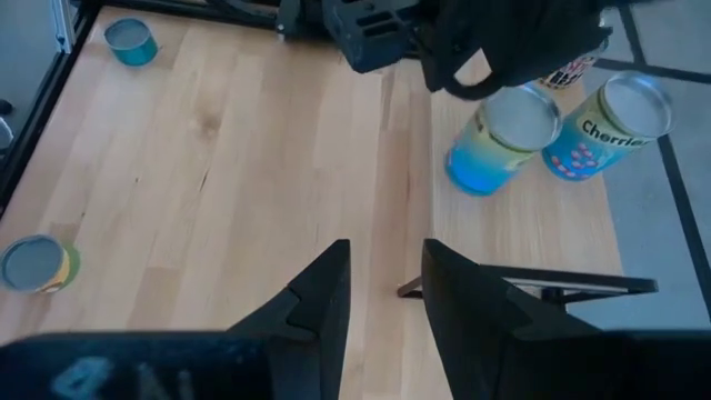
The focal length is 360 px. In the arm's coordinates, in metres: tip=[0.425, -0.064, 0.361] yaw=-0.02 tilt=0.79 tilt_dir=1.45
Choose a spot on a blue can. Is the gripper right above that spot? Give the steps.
Blue can: pixel (501, 140)
Going straight down, the gripper lands at: (333, 333)
Error right in the image ≈ 0.115 m
Error up in the image ≈ 0.126 m
Image right, in the arm's axes = (cos(yaw), sin(yaw)) = (cos(-0.02), sin(-0.02)) = (1.000, -0.020)
Image up, in the arm's axes = (-sin(yaw), cos(yaw)) = (0.020, 1.000)
Move = error right × image right + error up × image up = 0.115 × (1.000, -0.020) + 0.126 × (0.020, 1.000) = (0.118, 0.124) m
Goal = tip + move = (0.425, -0.064) + (0.118, 0.124) = (0.543, 0.060) m
Length of the move = √(0.118² + 0.124²) = 0.171 m
Lined up (within 0.02 m)? 0.171 ≥ 0.02, so no
